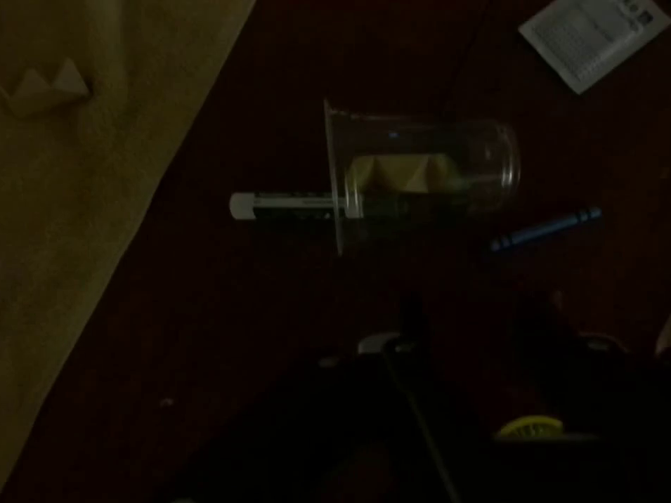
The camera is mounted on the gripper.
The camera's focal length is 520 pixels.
Seen from the camera, the marker seen at [285, 206] lies at a depth of 13.7 inches.
Measured from the camera, point [320, 244] is 14.2 inches away.
The blue crayon seen at [545, 230] lies at roughly 12.8 inches from the camera.
Point [653, 278] sits 12.2 inches from the camera.
